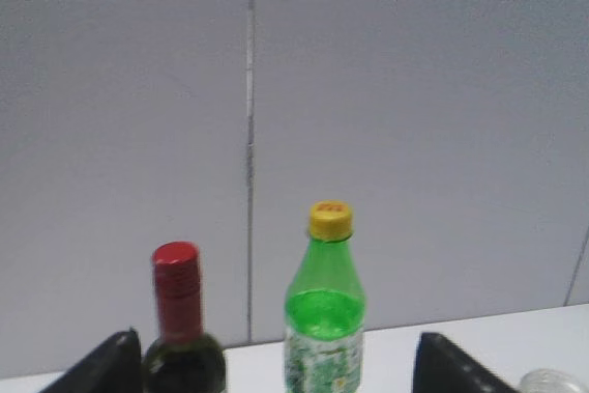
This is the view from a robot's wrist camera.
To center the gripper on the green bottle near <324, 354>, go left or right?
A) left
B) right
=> B) right
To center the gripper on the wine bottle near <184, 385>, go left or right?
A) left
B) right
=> A) left
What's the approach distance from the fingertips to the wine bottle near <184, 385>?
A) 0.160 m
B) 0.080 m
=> A) 0.160 m
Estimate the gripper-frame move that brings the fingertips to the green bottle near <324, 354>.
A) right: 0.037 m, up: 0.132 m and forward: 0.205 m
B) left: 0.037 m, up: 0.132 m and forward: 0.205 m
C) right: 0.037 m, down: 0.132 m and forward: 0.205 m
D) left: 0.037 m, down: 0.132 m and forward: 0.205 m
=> C) right: 0.037 m, down: 0.132 m and forward: 0.205 m
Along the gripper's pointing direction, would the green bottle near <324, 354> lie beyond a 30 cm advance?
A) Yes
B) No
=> B) No
